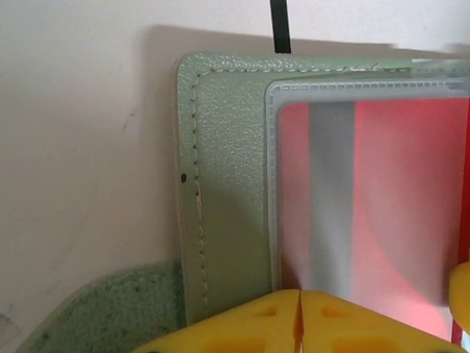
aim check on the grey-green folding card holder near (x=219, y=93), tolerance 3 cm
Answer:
nope
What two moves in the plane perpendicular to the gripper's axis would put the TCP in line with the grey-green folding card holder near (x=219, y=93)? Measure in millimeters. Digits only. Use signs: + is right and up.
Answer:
-16, 48
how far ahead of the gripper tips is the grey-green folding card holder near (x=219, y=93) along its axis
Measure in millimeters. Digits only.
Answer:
9
